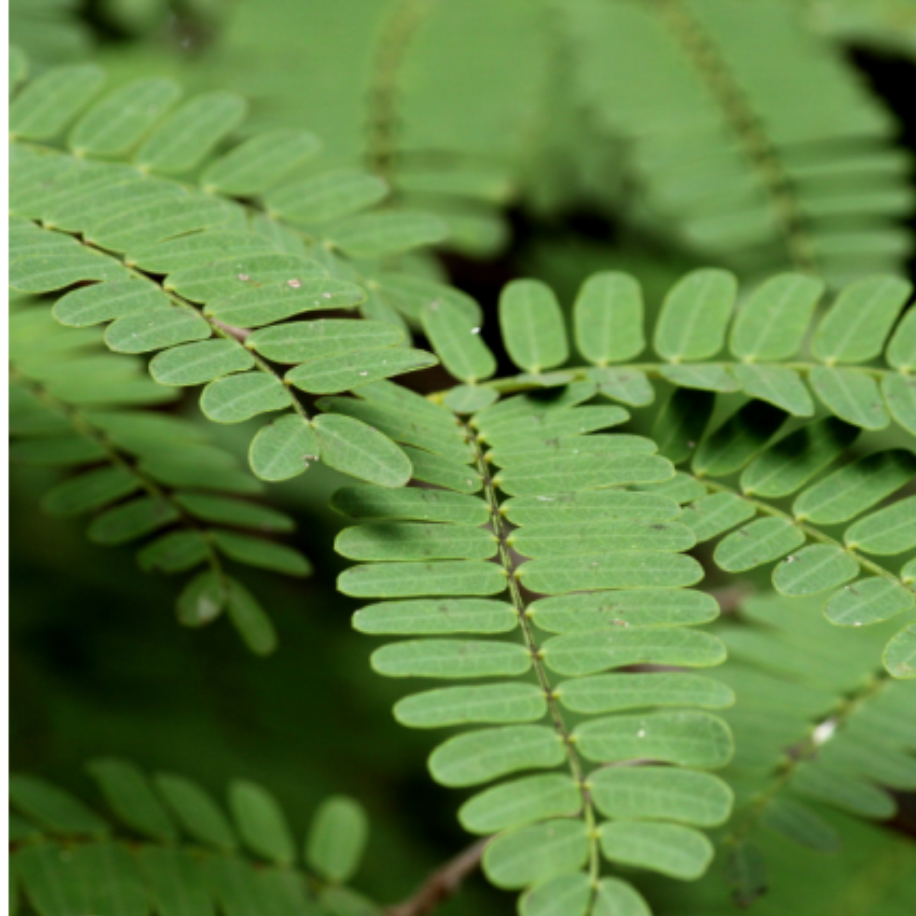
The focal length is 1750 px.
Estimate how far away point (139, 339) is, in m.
0.169
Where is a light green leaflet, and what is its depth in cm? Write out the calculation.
Pixel: (623, 611)
Opposite edges: (526, 613), (718, 606)
Apparent size = sqrt((718 - 526)^2 + (613 - 606)^2) = 192 px
Actual size: about 1.8 cm
Distance from the camera = focal length * actual size / apparent size = 1750 * 1.8 / 192 = 16.4 cm
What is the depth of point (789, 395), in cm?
19.0
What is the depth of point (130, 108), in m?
0.219
